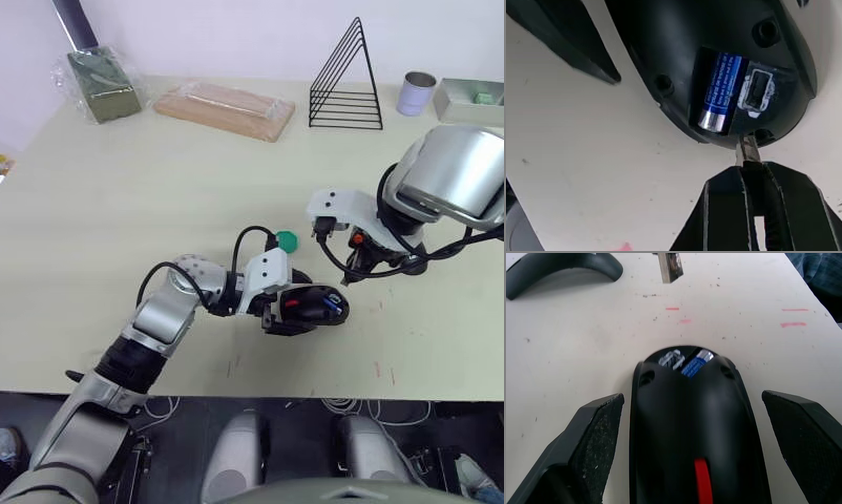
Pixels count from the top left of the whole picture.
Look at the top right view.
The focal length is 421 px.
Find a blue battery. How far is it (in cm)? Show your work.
Location: (719, 92)
Edge pixels: (712, 130), (733, 56)
Size in the image = sqrt((733 - 712)^2 + (130 - 56)^2) = 77 px
Actual size: about 2.8 cm
Depth = focal length * actual size / size in the image = 421 * 2.8 / 77 = 15.3 cm
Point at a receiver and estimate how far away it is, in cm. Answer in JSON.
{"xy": [744, 151], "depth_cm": 13.4}
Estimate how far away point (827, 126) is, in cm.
17.2
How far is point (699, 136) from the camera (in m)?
0.16
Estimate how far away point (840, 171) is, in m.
0.18
